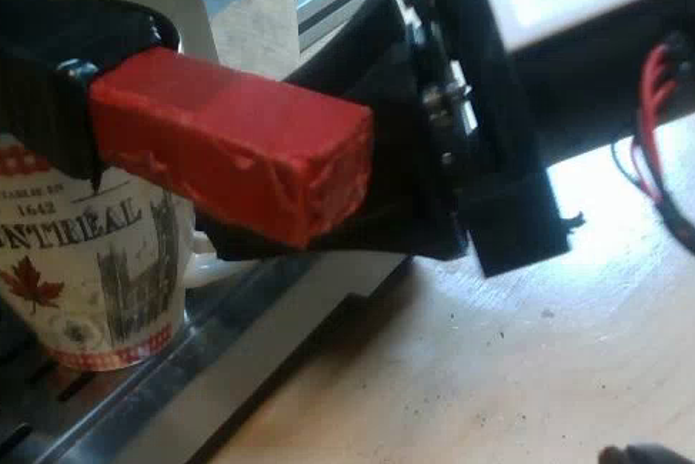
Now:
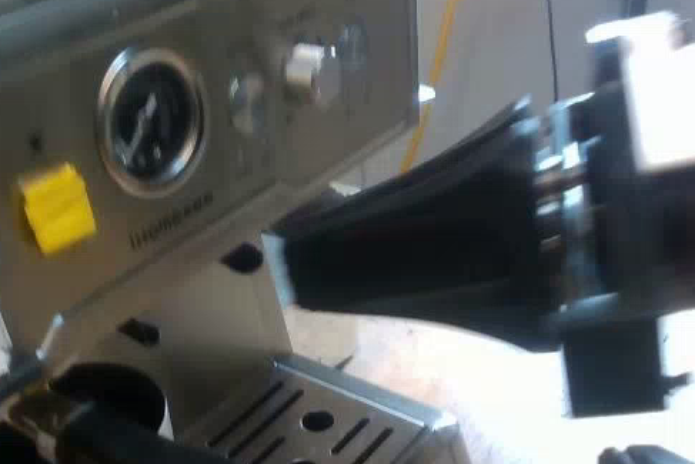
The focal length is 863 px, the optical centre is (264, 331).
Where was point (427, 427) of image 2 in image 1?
hidden
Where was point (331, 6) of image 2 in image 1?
out of view
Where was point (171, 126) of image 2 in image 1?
out of view
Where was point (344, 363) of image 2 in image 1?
hidden
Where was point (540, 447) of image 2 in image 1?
hidden
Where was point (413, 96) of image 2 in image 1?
out of view
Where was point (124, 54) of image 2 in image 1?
out of view
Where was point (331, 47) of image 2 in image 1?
out of view
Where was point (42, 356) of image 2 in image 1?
out of view
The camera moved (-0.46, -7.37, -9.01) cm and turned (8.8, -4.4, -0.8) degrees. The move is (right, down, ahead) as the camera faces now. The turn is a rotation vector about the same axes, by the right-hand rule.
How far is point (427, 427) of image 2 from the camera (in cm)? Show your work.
In image 1: hidden, so can't triangulate
Estimated depth ≈ 46.7 cm
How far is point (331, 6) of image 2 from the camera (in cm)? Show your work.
In image 1: out of view, so can't triangulate
Estimated depth ≈ 31.9 cm
